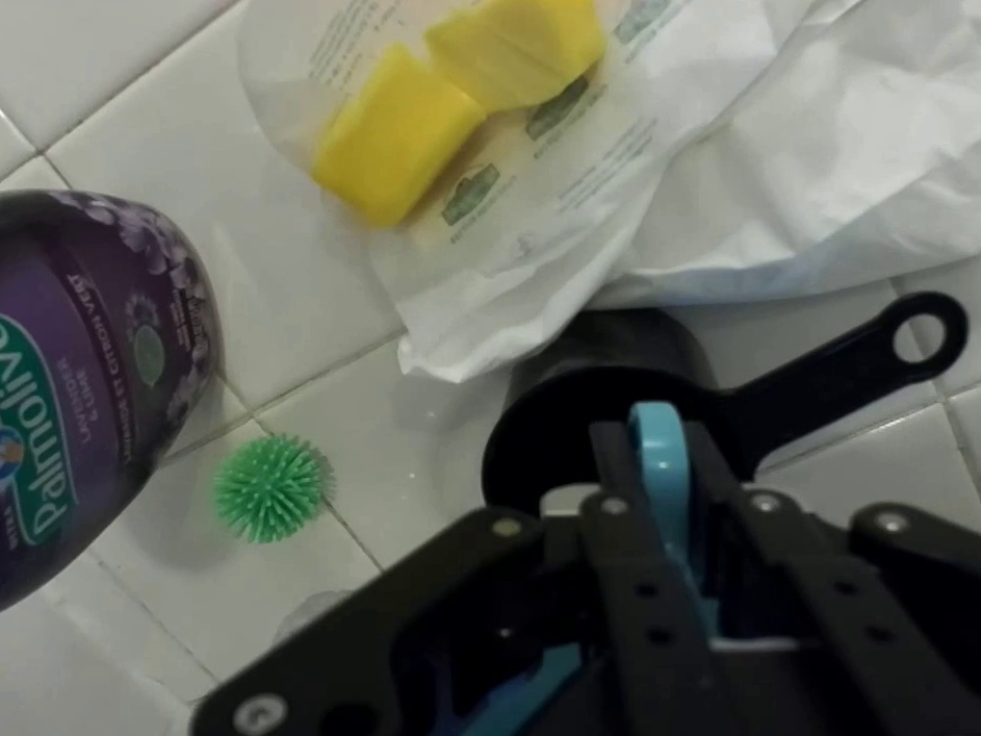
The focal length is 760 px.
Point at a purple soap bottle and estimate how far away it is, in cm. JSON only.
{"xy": [22, 415], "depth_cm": 18.3}
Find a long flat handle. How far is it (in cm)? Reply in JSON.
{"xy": [844, 389], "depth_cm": 20.0}
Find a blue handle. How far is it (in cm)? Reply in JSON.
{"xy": [665, 462], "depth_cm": 15.1}
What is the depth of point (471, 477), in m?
0.296
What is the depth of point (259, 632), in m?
0.345
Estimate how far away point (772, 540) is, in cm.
11.5
